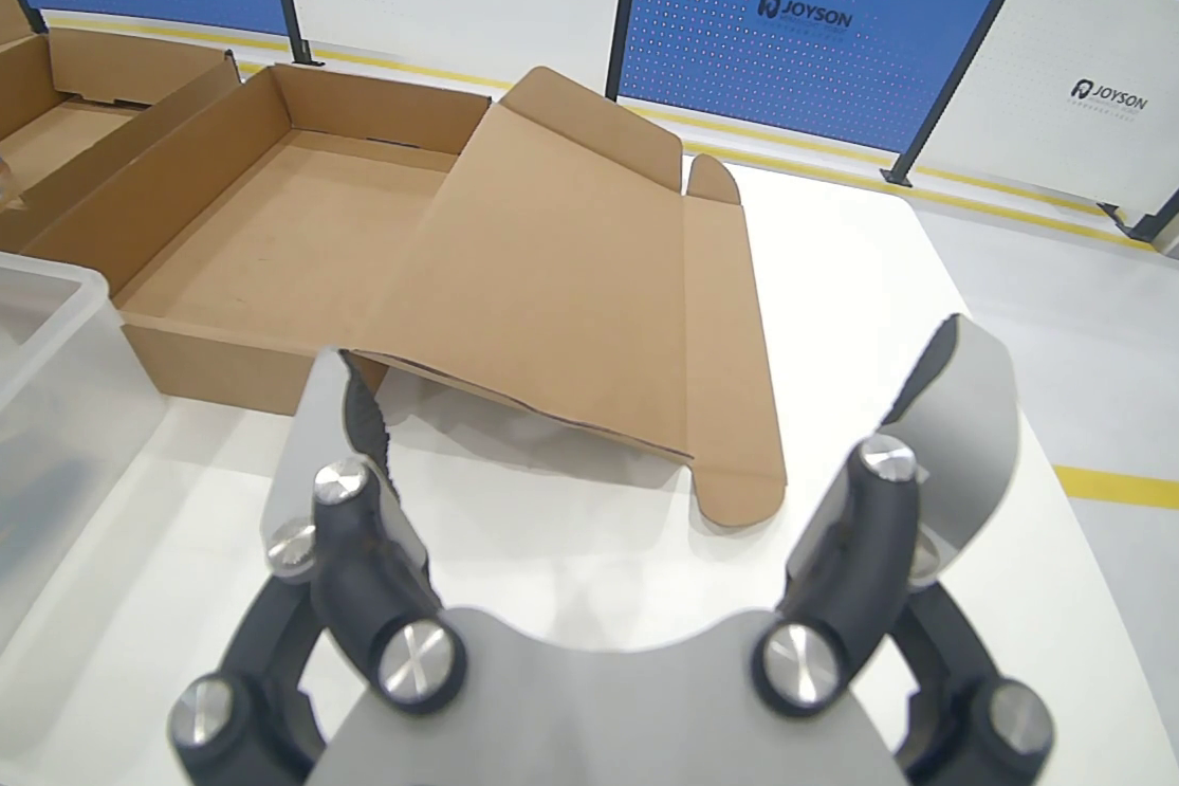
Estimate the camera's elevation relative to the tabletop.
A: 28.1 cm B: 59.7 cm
A
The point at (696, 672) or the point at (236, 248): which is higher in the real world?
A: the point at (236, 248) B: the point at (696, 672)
B
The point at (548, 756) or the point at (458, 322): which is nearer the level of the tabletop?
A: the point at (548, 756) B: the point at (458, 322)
B
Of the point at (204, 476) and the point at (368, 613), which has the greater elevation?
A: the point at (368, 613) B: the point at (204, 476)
A
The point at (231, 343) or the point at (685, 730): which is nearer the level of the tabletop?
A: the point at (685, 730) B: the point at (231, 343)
B
